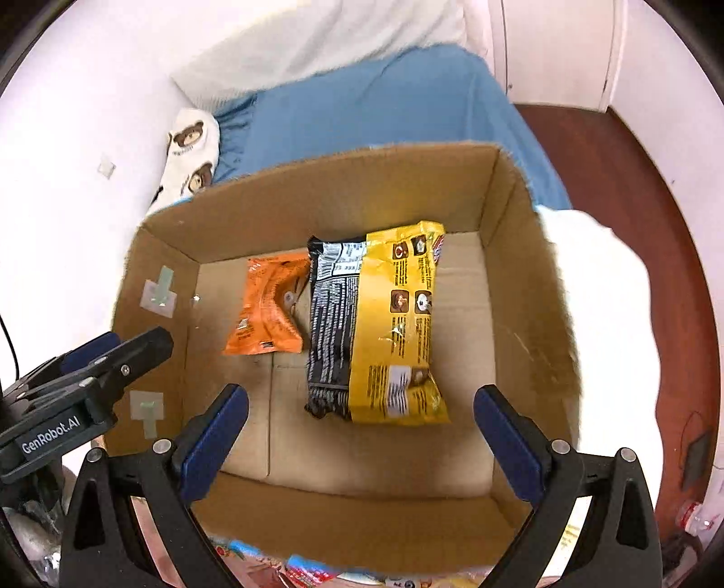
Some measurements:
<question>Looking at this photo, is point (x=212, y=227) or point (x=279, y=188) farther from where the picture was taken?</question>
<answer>point (x=212, y=227)</answer>
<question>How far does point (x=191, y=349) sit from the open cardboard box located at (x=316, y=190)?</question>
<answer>222mm</answer>
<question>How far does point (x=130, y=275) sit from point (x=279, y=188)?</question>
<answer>170mm</answer>
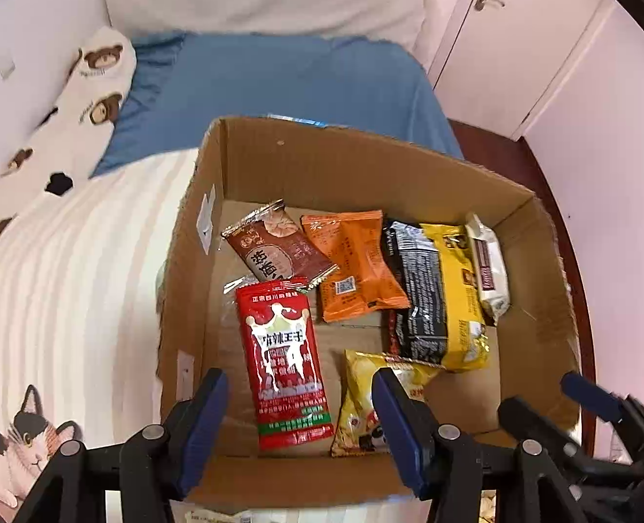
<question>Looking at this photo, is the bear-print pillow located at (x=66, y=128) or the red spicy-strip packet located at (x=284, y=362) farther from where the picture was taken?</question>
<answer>the bear-print pillow</answer>
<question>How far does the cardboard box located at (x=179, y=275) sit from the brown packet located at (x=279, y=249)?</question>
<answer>109mm</answer>
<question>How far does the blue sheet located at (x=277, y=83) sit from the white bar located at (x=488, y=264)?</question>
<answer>969mm</answer>
